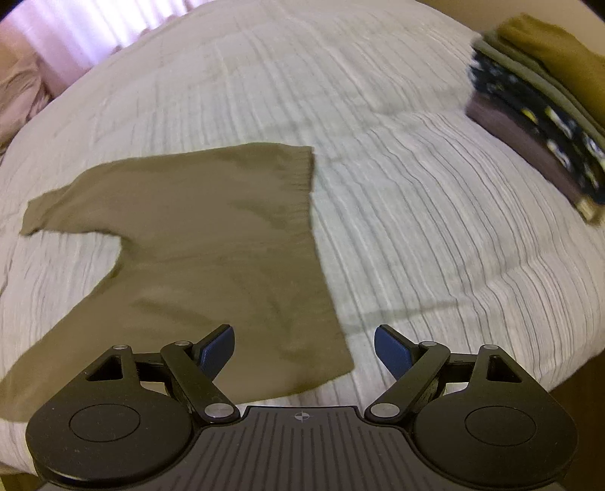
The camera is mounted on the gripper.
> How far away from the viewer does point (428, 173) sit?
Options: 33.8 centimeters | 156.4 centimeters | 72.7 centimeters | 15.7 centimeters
33.8 centimeters
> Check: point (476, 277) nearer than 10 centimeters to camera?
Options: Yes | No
No
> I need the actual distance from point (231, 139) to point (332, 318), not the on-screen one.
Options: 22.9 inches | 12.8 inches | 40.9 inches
12.8 inches
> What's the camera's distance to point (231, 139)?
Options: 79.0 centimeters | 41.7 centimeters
41.7 centimeters
